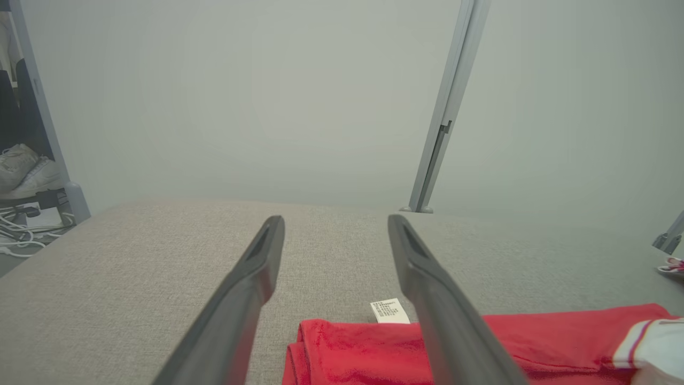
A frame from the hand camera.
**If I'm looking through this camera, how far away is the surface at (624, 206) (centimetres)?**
approx. 84.4 cm

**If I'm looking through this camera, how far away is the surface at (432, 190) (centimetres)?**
approx. 79.2 cm

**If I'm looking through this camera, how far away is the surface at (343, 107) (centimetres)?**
approx. 66.6 cm

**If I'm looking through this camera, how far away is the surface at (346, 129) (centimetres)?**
approx. 68.9 cm

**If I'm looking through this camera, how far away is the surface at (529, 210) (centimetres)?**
approx. 83.6 cm

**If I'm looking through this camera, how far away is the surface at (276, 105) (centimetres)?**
approx. 65.2 cm

